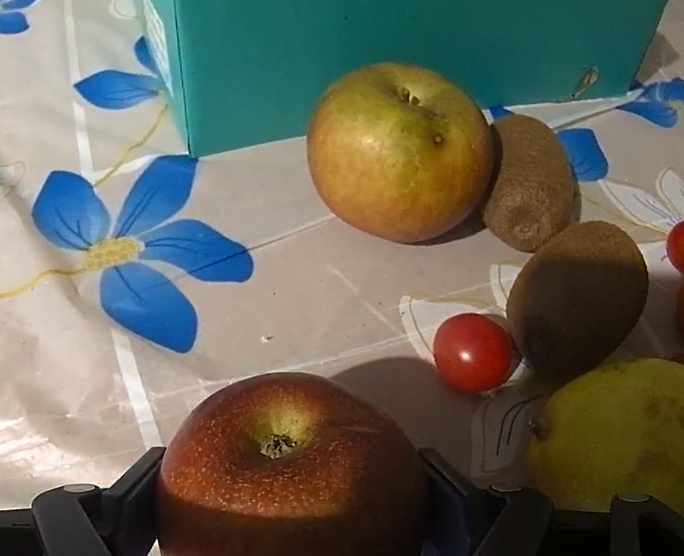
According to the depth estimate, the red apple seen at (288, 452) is 107 millimeters from the camera.
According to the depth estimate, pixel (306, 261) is 222 millimeters from the camera.
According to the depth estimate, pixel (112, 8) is 336 millimeters from the camera.
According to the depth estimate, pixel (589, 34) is 278 millimeters from the camera.
